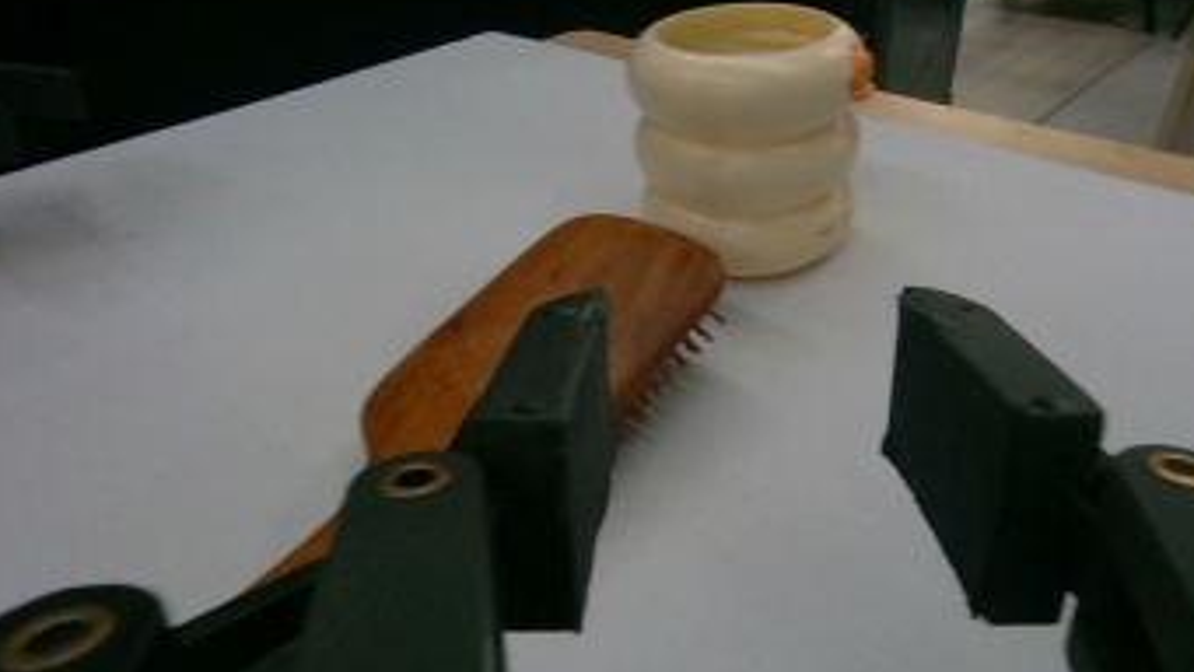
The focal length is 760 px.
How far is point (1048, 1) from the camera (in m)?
3.223
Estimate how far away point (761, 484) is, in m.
0.253
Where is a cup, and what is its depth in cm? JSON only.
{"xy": [747, 71], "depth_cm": 29.1}
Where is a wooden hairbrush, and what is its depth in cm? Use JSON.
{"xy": [614, 253], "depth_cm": 27.4}
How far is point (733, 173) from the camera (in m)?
0.315
